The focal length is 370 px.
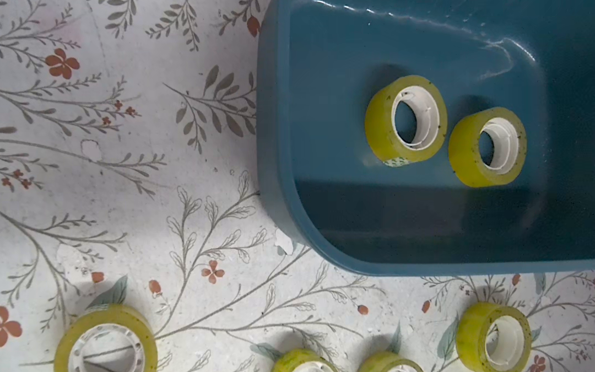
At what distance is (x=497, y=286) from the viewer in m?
0.28

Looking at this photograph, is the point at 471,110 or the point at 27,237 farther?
the point at 471,110

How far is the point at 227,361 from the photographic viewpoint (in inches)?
7.91

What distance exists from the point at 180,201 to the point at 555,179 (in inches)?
10.95

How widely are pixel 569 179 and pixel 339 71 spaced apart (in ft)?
0.64

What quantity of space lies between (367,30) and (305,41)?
4.3 centimetres

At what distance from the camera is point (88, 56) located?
0.19 m

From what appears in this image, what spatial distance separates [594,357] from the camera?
31.5 cm

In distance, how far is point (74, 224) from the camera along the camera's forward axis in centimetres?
17.7

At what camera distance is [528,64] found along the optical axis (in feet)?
1.03

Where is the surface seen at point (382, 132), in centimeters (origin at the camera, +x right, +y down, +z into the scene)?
(4.9, -2.9, 24.0)

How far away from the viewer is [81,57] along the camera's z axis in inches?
7.43

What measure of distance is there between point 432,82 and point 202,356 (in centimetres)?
22.4

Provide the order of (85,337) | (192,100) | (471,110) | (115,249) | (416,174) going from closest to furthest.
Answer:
(85,337) < (115,249) < (192,100) < (416,174) < (471,110)

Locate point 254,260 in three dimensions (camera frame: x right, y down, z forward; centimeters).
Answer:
(-2.7, 4.2, 21.4)

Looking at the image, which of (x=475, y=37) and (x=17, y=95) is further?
(x=475, y=37)

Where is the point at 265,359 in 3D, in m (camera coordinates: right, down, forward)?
(-0.020, 0.097, 0.210)

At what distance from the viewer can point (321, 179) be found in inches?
9.37

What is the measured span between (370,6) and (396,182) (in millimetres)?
104

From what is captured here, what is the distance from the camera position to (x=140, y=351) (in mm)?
173

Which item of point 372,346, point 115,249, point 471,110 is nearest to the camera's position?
point 115,249
